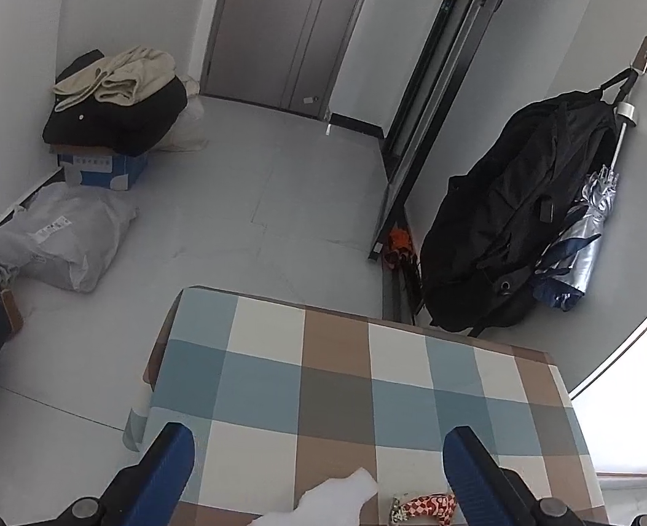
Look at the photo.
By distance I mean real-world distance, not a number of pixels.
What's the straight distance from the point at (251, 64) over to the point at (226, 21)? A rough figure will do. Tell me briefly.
Close to 35 centimeters.
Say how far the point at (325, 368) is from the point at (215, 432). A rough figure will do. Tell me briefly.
Roughly 11 centimeters in a straight line.
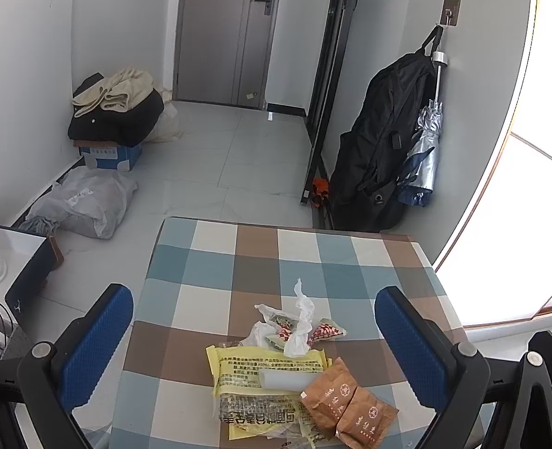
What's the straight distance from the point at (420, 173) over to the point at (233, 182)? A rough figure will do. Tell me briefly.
Close to 101 centimeters.
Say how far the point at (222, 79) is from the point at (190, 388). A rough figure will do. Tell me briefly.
Roughly 257 centimeters in a straight line.
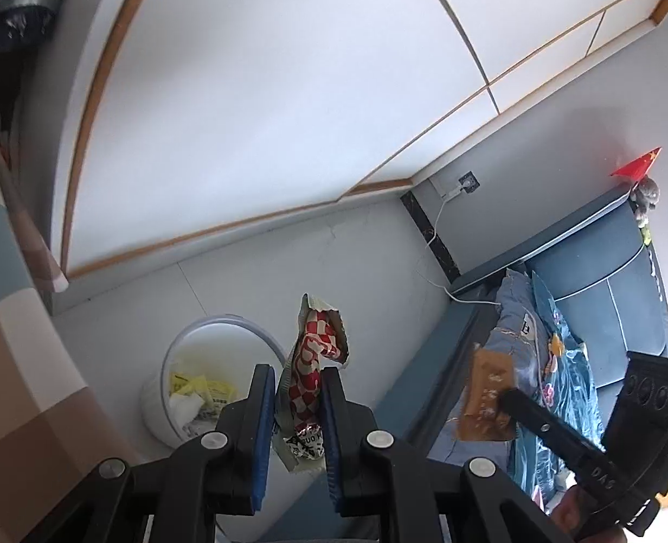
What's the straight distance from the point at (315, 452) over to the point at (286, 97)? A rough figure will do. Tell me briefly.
Close to 37 centimeters.
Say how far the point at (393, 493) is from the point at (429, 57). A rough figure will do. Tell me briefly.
Roughly 54 centimeters in a straight line.
